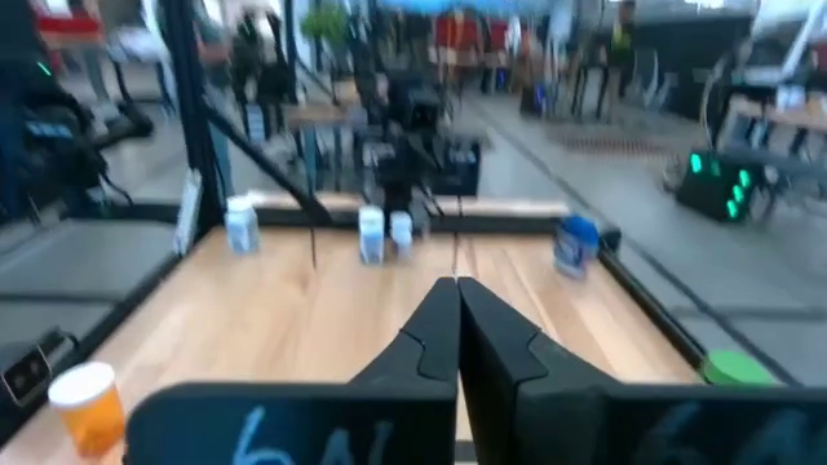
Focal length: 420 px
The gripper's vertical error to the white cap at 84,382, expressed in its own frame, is 195 mm down.
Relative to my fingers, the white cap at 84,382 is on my left.
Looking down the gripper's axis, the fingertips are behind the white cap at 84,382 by 197 mm.
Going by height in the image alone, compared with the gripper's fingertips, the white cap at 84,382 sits lower.
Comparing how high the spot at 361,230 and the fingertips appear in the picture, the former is higher.
